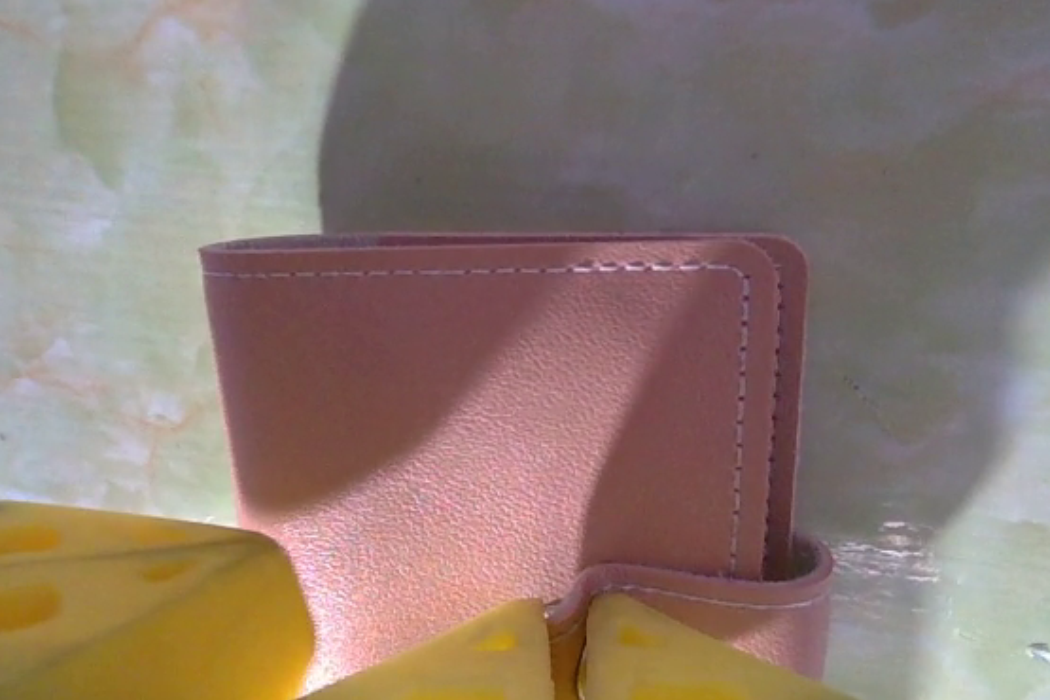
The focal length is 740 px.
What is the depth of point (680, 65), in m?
0.09
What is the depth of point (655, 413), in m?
0.10
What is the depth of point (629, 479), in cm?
9.9
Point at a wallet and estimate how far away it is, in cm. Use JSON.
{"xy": [475, 422], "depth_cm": 10.2}
